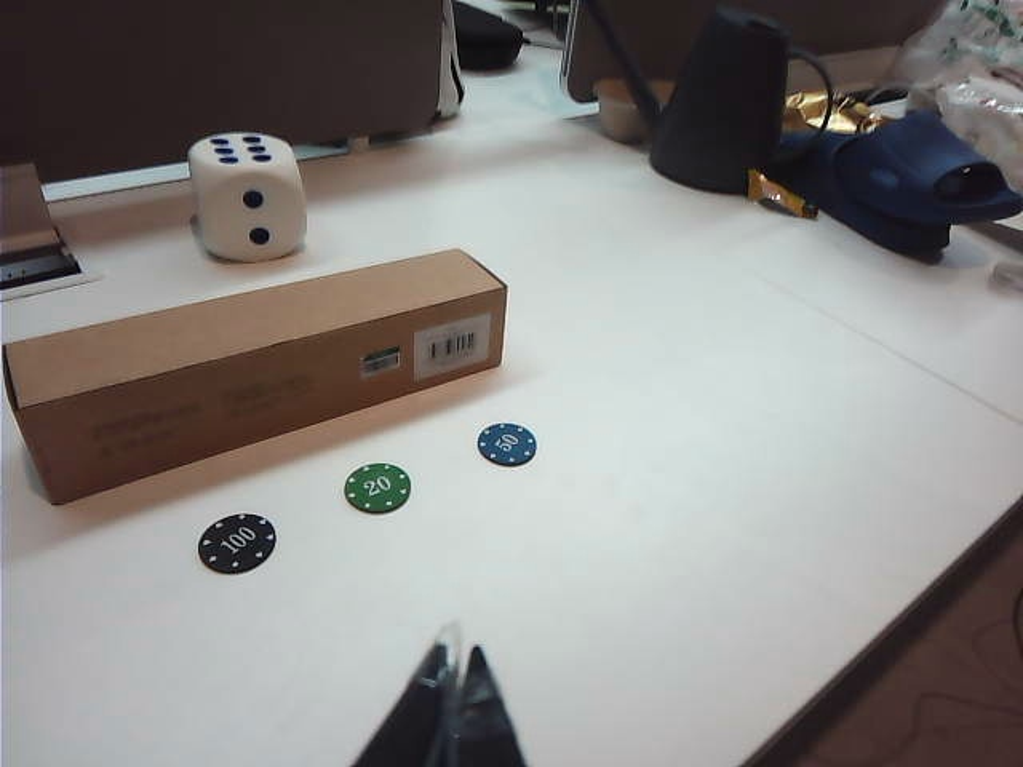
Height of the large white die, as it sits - 81 mm.
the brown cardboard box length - 287 mm.
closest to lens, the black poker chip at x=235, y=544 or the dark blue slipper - The black poker chip.
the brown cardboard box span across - 90 mm.
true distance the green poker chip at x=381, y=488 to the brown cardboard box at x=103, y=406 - 152 mm.
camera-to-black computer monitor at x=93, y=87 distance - 618 mm.
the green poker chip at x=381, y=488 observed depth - 428 mm.
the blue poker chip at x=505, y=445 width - 38 mm.
